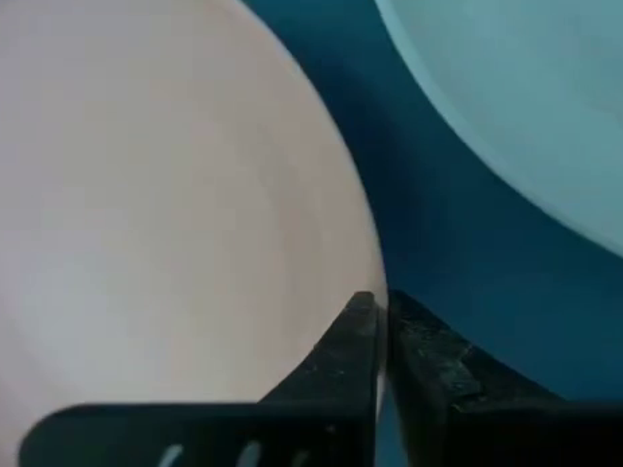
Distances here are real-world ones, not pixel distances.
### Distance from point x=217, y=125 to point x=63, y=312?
3.7 in.

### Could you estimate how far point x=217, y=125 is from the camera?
5.2 in.

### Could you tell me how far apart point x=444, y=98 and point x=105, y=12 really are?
4.2 in.

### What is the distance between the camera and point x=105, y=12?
5.4 in.

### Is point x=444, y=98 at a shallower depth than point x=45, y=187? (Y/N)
Y.

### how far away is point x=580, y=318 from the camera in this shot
4.1 in.

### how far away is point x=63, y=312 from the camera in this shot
6.6 in.

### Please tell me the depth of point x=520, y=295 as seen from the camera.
4.3 in.

